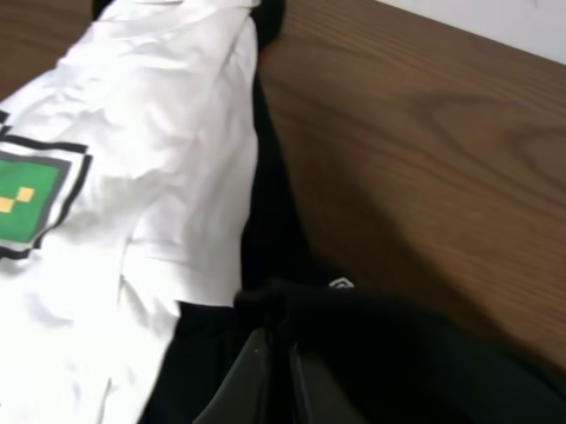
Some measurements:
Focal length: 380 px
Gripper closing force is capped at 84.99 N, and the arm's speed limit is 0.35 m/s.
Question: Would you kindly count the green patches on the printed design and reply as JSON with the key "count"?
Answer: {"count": 1}

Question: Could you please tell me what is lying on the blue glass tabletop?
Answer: The surface is brown wood grain, not blue glass; clothes lie on it.

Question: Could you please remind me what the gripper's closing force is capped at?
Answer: 84.99 N

Question: How far from the white T-shirt located at x=172, y=140 is the spot at x=145, y=137, in centimetres? Tell me briefly.
Answer: It comes to 1.9 cm.

Question: Work out how far the white T-shirt located at x=172, y=140 is from the camera's viewpoint. (Unit: centimetres) Tell me briefly.
Answer: It's 25.5 cm away.

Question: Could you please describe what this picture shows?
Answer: A white garment with a printed design and some black fabric lie on a brown wood-grain surface, with dark gripper parts at the bottom edge.

